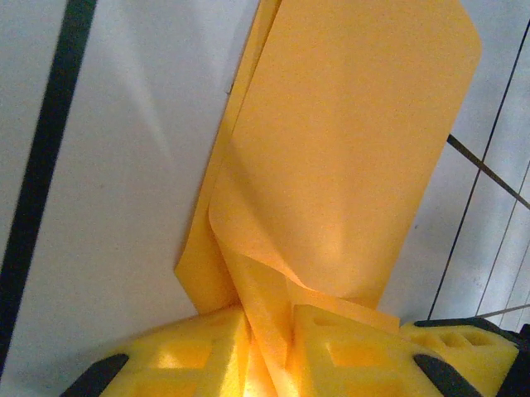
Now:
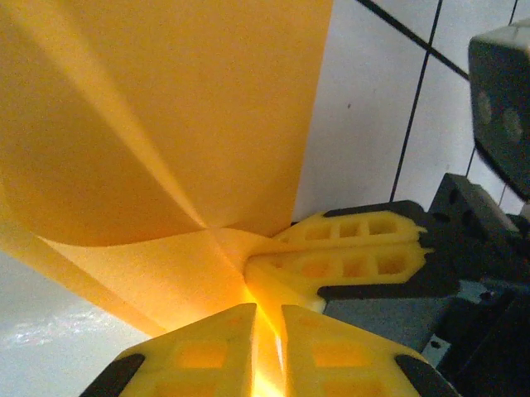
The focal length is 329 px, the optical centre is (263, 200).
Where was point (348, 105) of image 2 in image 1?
[415, 226]
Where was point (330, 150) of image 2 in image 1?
[394, 270]
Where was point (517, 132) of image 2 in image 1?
out of view
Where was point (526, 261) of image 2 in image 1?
out of view
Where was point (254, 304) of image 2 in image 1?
on the gripper
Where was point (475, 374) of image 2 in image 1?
out of view
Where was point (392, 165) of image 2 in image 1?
[439, 274]
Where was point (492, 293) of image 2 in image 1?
out of view
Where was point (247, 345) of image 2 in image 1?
on the gripper
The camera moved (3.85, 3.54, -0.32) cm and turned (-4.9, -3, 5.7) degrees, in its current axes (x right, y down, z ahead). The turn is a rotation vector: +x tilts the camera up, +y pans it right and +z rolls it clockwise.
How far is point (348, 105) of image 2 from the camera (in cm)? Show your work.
Same point in image 1: (415, 226)
Lens distortion: small
Corrected for the turn = (415, 226) rotated by (4.9, 3, -5.7) degrees = (437, 182)
Parallax in x = 437 − 348 = 89 px
Pixels from centre = 437 − 263 = 174 px
Depth = (focal length × move right − pixels from centre × move ahead) ÷ parallax = (329 × 3.85 − 174 × (-0.32)) ÷ 89 = (1266.65 − (-55.68)) ÷ 89 = 1322.33 ÷ 89 = 14.9 cm
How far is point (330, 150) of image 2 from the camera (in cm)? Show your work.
Same point in image 1: (394, 270)
Lens distortion: small
Corrected for the turn = (394, 270) rotated by (4.9, 3, -5.7) degrees = (418, 228)
Parallax in x = 418 − 330 = 88 px
Pixels from centre = 418 − 263 = 155 px
Depth = (focal length × move right − pixels from centre × move ahead) ÷ parallax = (329 × 3.85 − 155 × (-0.32)) ÷ 88 = (1266.65 − (-49.6)) ÷ 88 = 1316.25 ÷ 88 = 15.0 cm
